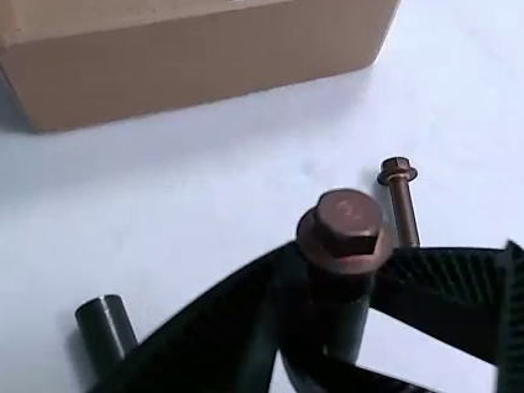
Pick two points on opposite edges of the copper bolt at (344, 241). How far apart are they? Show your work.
Real size: about 1.7 cm
Edge pixels: (344, 189), (344, 273)
Size in the image = 273 - 189 = 84 px
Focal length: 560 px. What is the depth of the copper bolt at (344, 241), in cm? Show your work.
Depth = focal length * real size / size in the image = 560 * 1.7 / 84 = 11.3 cm
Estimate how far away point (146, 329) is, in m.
0.230
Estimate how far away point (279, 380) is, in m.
0.228
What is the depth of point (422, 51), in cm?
34.3
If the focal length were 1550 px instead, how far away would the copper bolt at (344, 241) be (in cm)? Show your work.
Depth = focal length * real size / size in the image = 1550 * 1.7 / 84 = 31.4 cm
